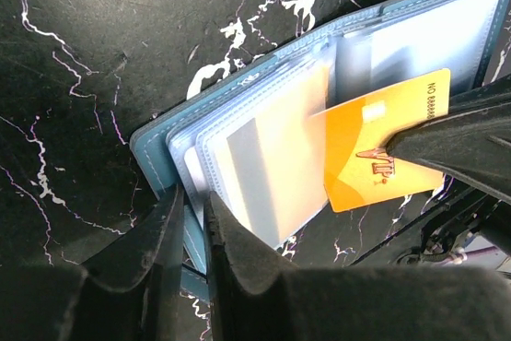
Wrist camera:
What is the projected distance from the fingertips to the orange card at pixel [377, 150] along the approach direction? Use cm.
Answer:
About 2.7 centimetres.
to reach the orange card at pixel [377, 150] do the jaws go right?
Answer:
Yes.
